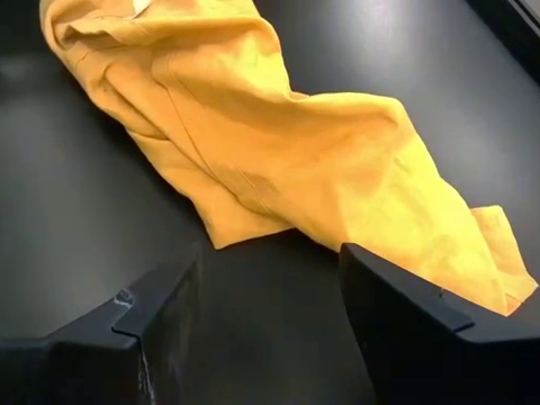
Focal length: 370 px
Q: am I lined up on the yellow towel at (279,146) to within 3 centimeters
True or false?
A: True.
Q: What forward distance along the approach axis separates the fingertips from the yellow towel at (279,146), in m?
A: 0.124
